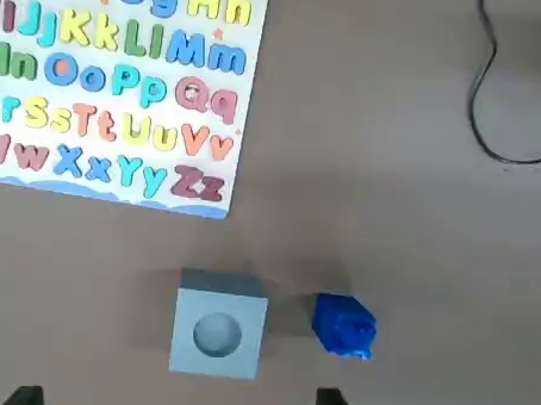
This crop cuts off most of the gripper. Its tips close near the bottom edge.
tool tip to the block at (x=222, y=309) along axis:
30.4 centimetres
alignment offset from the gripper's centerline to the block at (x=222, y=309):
1.8 centimetres to the right, 5.3 centimetres down
